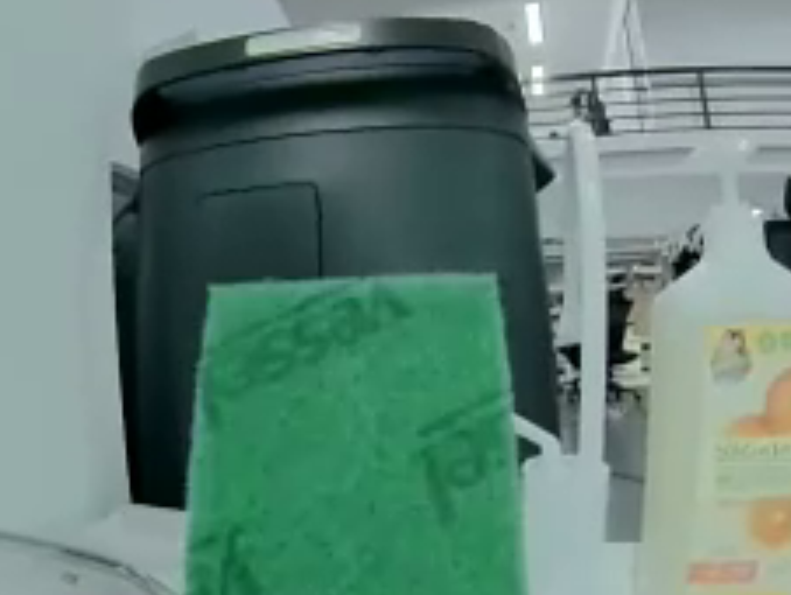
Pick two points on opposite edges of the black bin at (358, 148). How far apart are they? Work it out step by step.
True span ≈ 49.1 cm
Opposite edges: (138, 267), (540, 253)
Span in the image = √((540 - 138)² + (267 - 253)²) = 402 px
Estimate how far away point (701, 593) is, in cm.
26.7
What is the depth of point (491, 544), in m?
0.092
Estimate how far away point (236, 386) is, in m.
0.099
